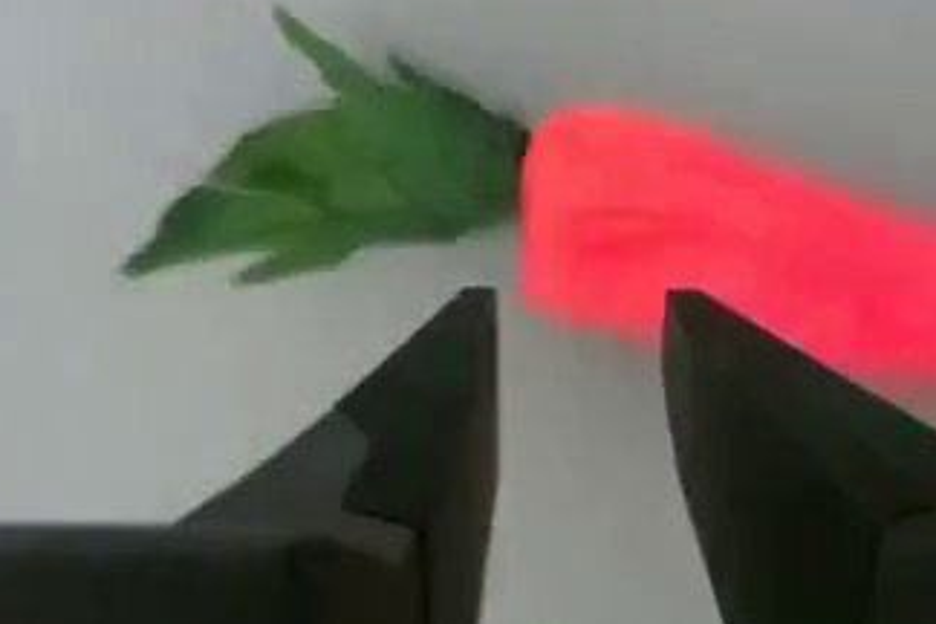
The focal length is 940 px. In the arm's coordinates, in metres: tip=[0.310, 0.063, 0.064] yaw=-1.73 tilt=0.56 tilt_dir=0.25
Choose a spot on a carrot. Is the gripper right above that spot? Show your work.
Carrot: at (917, 290)
Going straight down, the gripper lands at: (630, 334)
Offset right in the picture ≈ 0.051 m
Offset up in the picture ≈ 0.007 m
Picture right, in the arm's axes = (cos(yaw), sin(yaw)) = (cos(-1.73), sin(-1.73)) = (-0.159, -0.987)
Picture up, in the arm's axes = (-sin(yaw), cos(yaw)) = (0.987, -0.159)
Move = offset right × picture right + offset up × picture up = 0.051 × (-0.159, -0.987) + 0.007 × (0.987, -0.159) = (-0.001, -0.051) m
Goal = tip + move = (0.310, 0.063) + (-0.001, -0.051) = (0.309, 0.012) m
Distance to move = √((-0.001)² + (-0.051)²) = 0.051 m
Lined up (within 0.02 m)? 0.051 ≥ 0.02, so no
